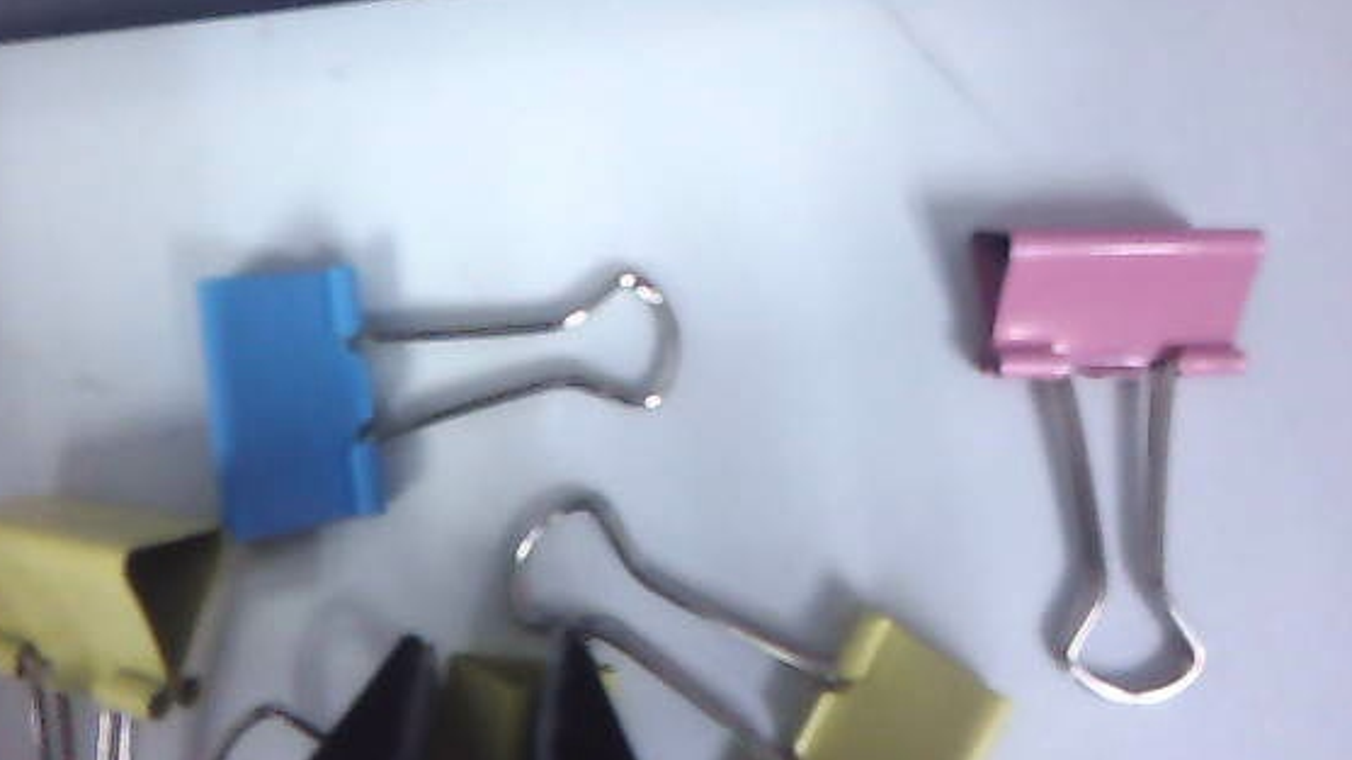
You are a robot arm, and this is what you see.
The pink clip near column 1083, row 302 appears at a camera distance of 11 centimetres.
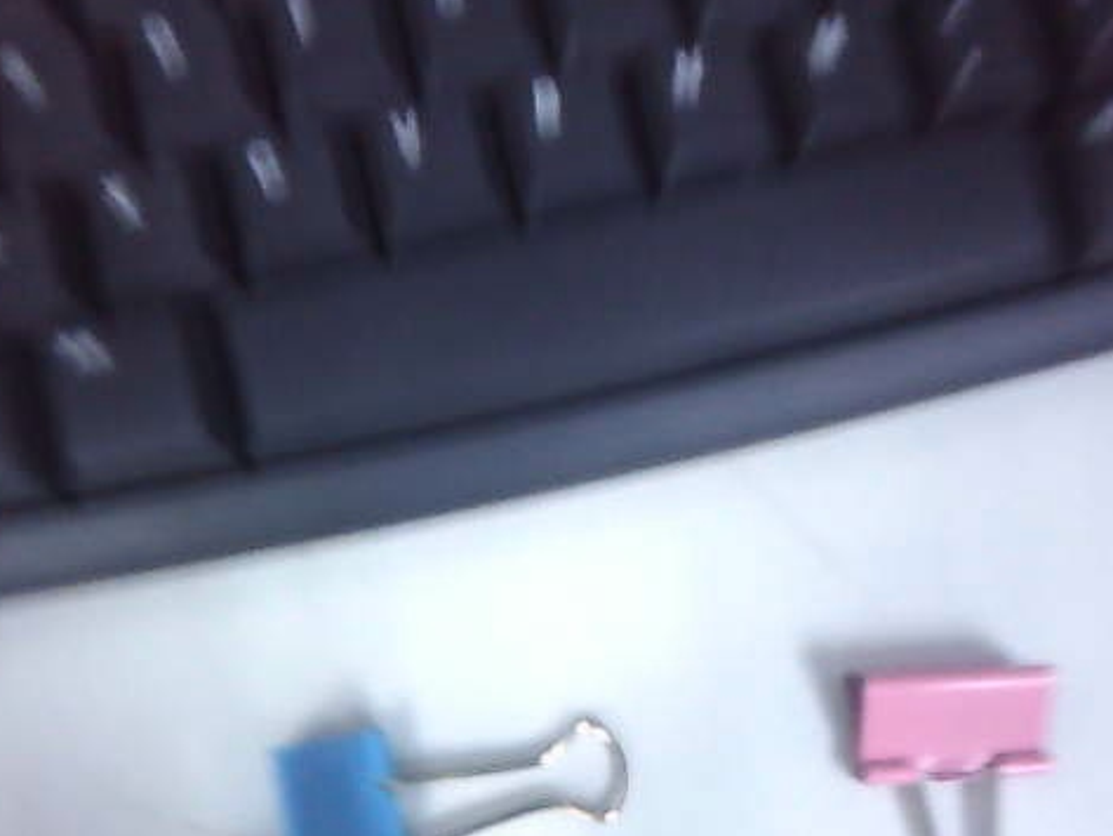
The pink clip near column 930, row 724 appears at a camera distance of 15 centimetres.
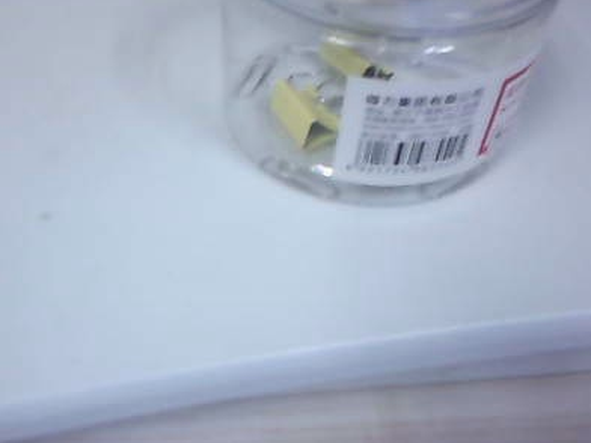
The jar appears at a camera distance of 17 centimetres.
